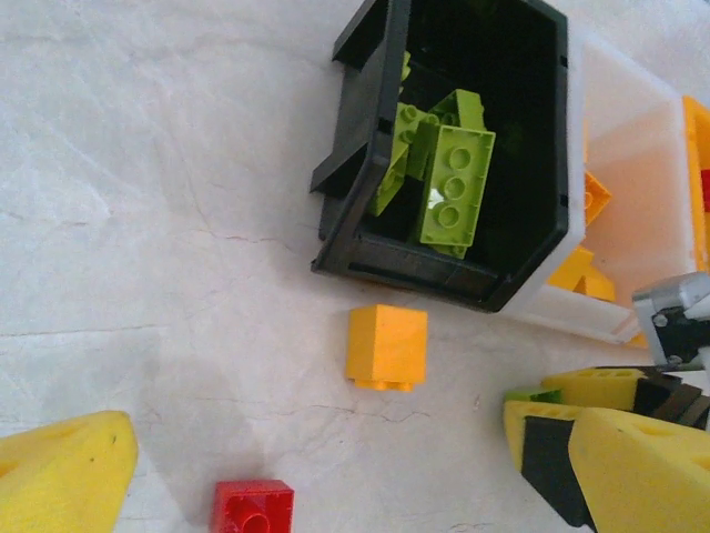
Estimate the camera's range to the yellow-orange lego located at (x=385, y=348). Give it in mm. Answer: 221 mm
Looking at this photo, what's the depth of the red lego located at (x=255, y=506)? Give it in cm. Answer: 18.9 cm
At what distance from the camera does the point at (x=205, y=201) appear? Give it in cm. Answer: 22.4 cm
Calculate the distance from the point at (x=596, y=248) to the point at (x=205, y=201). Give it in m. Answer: 0.288 m
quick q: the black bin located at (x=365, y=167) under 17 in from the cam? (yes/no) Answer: yes
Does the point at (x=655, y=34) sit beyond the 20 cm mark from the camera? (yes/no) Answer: yes
